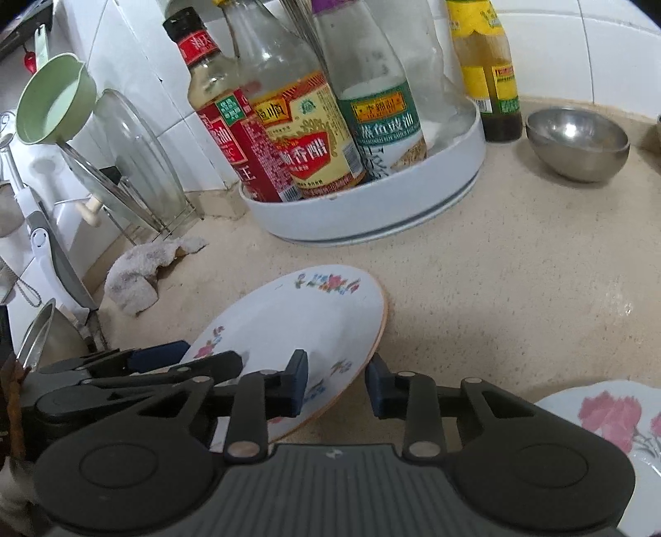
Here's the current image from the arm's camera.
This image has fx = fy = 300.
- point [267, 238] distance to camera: 13.8 in.
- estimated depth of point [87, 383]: 5.1 in.
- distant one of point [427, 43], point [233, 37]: Point [427, 43].
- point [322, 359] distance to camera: 6.4 in.
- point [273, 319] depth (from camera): 8.2 in.
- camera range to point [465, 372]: 6.4 in.
